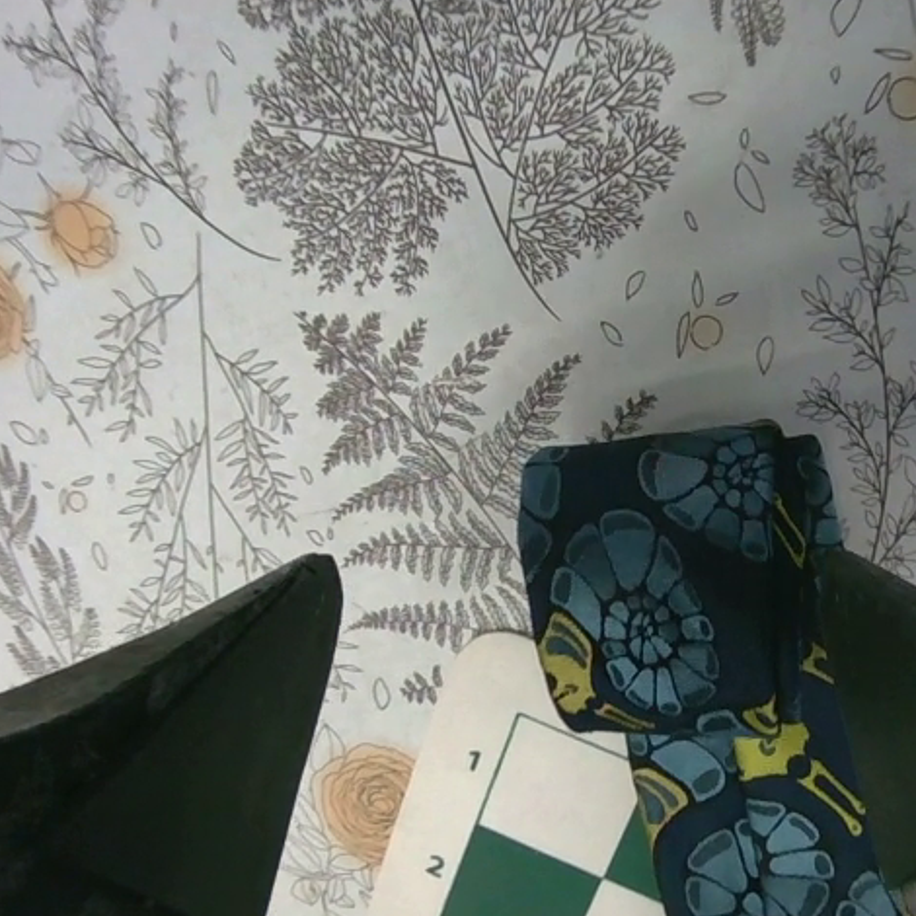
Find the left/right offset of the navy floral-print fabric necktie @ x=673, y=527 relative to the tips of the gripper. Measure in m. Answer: right: 0.018 m
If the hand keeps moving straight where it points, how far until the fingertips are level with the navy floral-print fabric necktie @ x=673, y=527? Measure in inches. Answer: around 0.3 in
